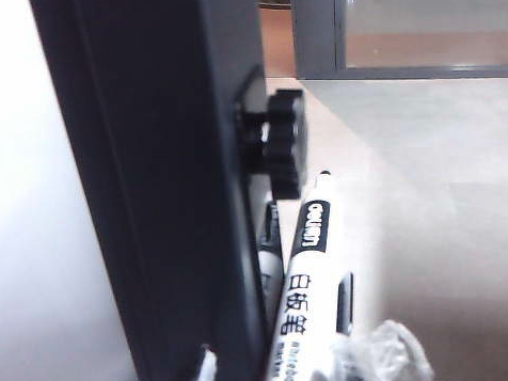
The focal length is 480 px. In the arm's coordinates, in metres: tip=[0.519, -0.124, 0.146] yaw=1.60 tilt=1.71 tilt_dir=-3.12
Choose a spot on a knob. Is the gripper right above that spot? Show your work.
Knob: pixel (276, 142)
Going straight down, the gripper lands at: (274, 351)
Gap right in the picture ≈ 0.003 m
Gap up in the picture ≈ 0.008 m
Picture right, in the arm's axes = (cos(yaw), sin(yaw)) = (cos(1.60), sin(1.60)) = (-0.029, 1.000)
Picture up, in the arm's axes = (-sin(yaw), cos(yaw)) = (-1.000, -0.029)
Move = gap right × picture right + gap up × picture up = 0.003 × (-0.029, 1.000) + 0.008 × (-1.000, -0.029) = (-0.008, 0.003) m
New position = tip + move = (0.519, -0.124) + (-0.008, 0.003) = (0.511, -0.121) m
Distance to move = √((-0.008)² + 0.003²) = 0.009 m
Lined up (within 0.02 m)? 0.009 < 0.02, so yes
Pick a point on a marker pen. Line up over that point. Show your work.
Marker pen: pixel (301, 308)
Going straight down, the gripper lands at: (274, 351)
Gap right in the picture ≈ 0.004 m
Gap up in the picture ≈ 0.013 m
Picture right, in the arm's axes = (cos(yaw), sin(yaw)) = (cos(1.60), sin(1.60)) = (-0.029, 1.000)
Picture up, in the arm's axes = (-sin(yaw), cos(yaw)) = (-1.000, -0.029)
Move = gap right × picture right + gap up × picture up = 0.004 × (-0.029, 1.000) + 0.013 × (-1.000, -0.029) = (-0.013, 0.004) m
New position = tip + move = (0.519, -0.124) + (-0.013, 0.004) = (0.506, -0.120) m
Distance to move = √((-0.013)² + 0.004²) = 0.014 m
Lined up before moving (within 0.02 m)? 0.014 < 0.02, so yes
